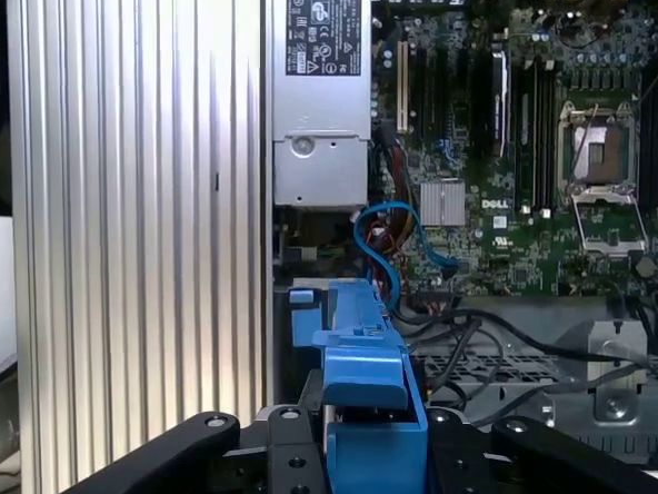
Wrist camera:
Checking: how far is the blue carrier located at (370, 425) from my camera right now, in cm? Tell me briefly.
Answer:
Depth: 11.0 centimetres.
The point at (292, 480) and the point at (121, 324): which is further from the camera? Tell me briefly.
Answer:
It would be the point at (121, 324).
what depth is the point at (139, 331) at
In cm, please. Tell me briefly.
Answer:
About 45.5 centimetres.
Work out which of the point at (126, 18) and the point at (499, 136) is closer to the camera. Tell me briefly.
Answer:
It's the point at (499, 136).
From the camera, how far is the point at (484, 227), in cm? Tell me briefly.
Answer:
Maybe 44.6 centimetres.
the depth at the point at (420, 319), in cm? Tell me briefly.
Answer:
43.9 centimetres from the camera.
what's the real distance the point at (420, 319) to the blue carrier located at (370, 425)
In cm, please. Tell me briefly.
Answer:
Straight line: 33.9 centimetres.
